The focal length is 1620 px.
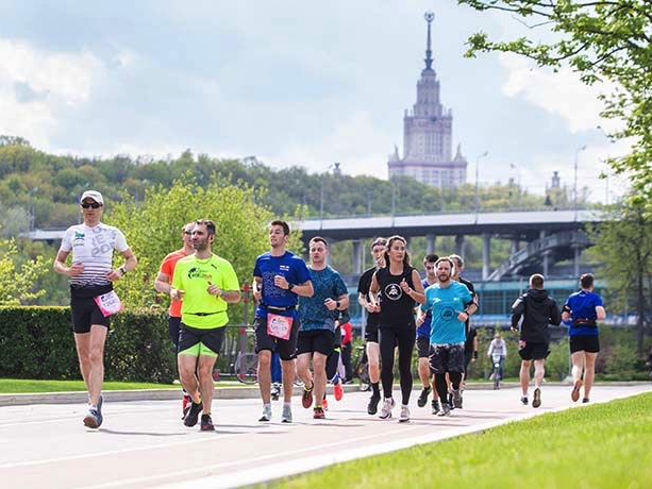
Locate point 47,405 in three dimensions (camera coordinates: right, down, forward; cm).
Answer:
(-376, 217, 2185)

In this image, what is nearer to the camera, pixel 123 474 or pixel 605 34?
pixel 123 474

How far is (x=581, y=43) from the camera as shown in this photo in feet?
92.5

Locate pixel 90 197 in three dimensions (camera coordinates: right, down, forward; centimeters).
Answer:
(-218, -44, 1505)

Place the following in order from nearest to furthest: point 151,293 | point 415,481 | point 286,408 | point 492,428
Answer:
point 415,481
point 492,428
point 286,408
point 151,293

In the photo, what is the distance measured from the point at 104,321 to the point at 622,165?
21.1 m

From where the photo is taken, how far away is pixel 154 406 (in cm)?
2148

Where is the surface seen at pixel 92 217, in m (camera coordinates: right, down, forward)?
(-2.18, -0.25, 15.06)

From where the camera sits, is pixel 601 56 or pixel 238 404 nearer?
pixel 238 404

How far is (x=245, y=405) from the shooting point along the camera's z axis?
22241 millimetres

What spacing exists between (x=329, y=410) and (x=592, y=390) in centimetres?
2018

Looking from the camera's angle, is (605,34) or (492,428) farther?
(605,34)

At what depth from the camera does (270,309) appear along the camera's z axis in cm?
1600

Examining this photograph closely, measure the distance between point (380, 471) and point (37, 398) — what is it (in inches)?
573

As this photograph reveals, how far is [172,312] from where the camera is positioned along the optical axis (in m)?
16.7

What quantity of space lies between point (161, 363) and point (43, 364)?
7.45 feet

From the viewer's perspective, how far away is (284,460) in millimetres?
10970

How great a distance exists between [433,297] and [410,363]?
1.56 m

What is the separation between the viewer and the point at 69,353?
2970 cm

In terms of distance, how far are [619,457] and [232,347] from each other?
113 ft

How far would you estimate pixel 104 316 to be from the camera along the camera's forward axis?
14816mm

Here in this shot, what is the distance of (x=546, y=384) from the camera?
58.9 m

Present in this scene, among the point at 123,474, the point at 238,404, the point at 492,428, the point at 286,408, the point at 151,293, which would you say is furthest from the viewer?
the point at 151,293
